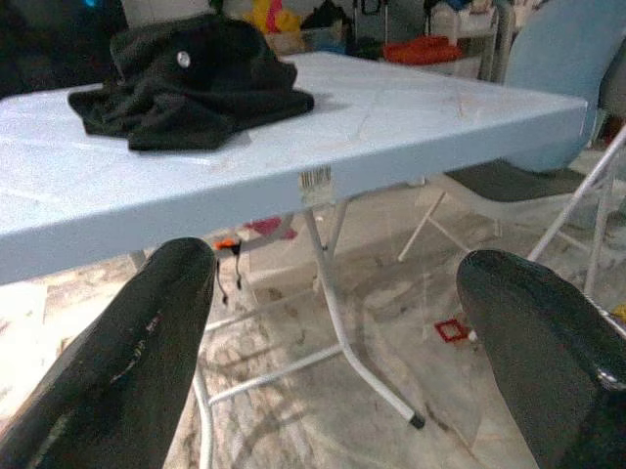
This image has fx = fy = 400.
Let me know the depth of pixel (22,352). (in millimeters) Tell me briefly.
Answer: Close to 1142 mm.
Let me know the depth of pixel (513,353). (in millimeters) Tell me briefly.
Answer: Close to 81 mm.
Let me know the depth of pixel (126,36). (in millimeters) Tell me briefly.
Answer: Close to 480 mm.
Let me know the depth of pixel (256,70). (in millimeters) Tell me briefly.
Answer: Close to 476 mm.
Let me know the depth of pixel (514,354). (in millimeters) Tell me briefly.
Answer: Close to 81 mm.
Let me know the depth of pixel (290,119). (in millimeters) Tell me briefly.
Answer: Close to 491 mm.
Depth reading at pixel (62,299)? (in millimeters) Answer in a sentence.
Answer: Pixel (62,299) sits about 1312 mm away.
